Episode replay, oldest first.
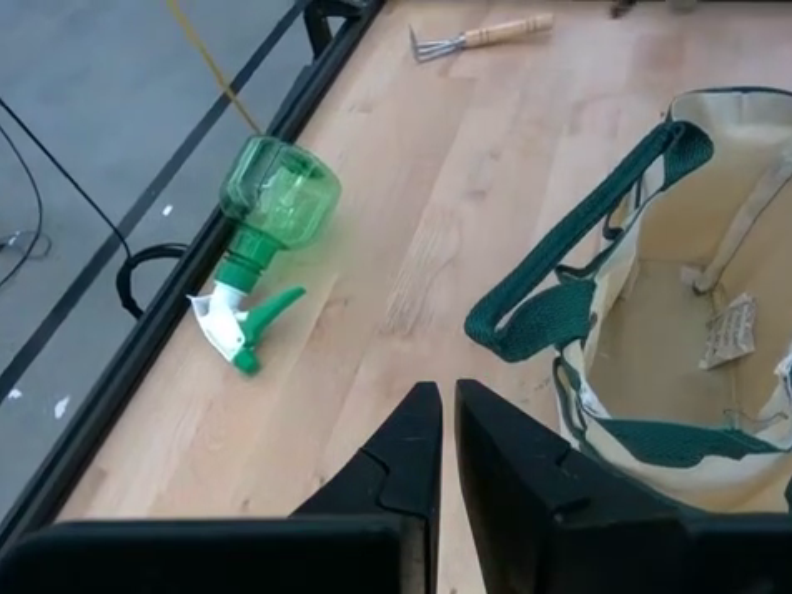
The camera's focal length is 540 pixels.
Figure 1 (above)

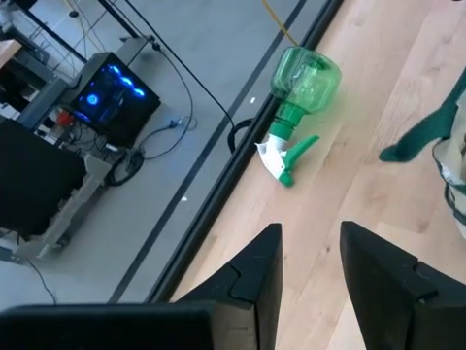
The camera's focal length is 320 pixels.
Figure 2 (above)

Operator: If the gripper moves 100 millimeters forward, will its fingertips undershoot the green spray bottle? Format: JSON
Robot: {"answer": true}
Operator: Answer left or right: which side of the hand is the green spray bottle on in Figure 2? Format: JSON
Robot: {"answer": "right"}
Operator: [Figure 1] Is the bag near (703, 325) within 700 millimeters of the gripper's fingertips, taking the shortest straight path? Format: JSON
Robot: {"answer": true}
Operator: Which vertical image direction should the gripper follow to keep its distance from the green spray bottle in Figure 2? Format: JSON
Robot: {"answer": "down"}
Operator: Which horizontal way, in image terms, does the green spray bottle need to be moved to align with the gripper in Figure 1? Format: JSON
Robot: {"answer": "right"}
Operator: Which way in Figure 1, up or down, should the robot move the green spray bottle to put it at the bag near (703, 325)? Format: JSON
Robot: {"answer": "down"}
